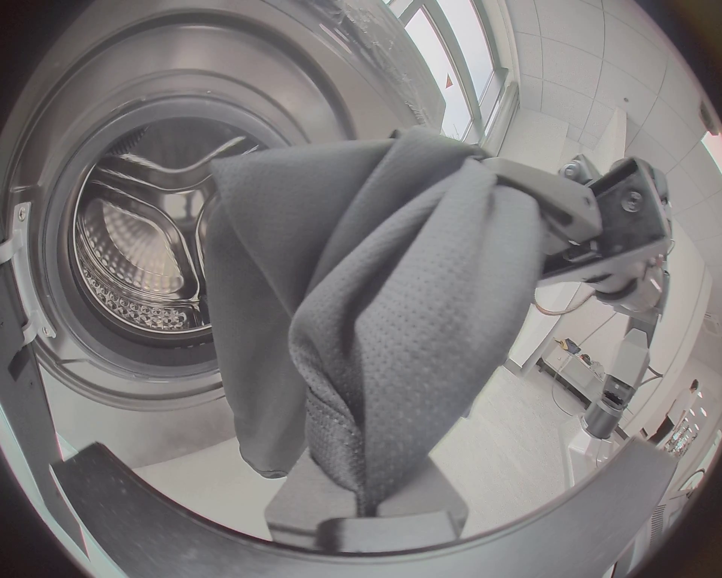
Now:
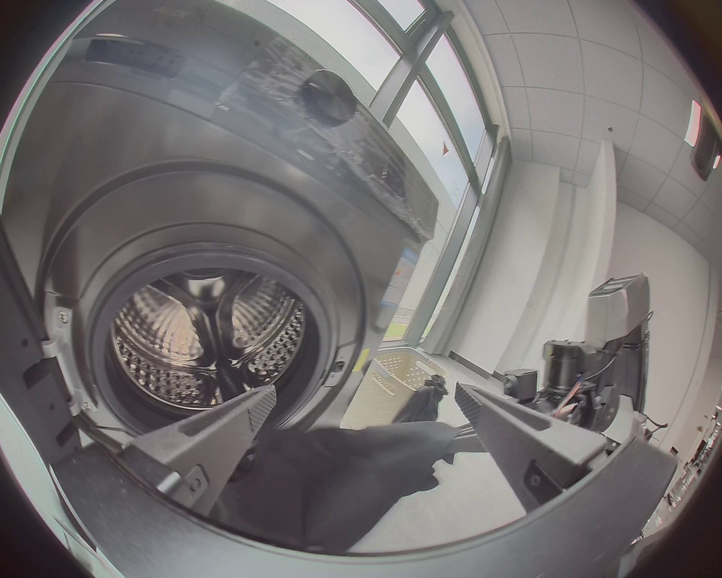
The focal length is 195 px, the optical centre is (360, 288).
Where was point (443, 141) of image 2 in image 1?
[447, 74]
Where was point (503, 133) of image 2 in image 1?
[512, 78]
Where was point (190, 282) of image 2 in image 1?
[165, 199]
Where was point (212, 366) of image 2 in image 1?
[195, 297]
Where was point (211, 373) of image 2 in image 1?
[194, 305]
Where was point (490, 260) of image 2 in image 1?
hidden
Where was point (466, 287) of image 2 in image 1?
hidden
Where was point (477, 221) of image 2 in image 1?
hidden
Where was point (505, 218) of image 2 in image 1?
hidden
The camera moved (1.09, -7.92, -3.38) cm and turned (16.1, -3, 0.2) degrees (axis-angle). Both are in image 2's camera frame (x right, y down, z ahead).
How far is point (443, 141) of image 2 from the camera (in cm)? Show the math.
Same point in image 1: (447, 74)
Lens distortion: too large to triangulate
Estimated depth ~ 130.9 cm
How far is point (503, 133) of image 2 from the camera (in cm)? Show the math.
Same point in image 1: (512, 78)
Lens distortion: too large to triangulate
Estimated depth ~ 168.8 cm
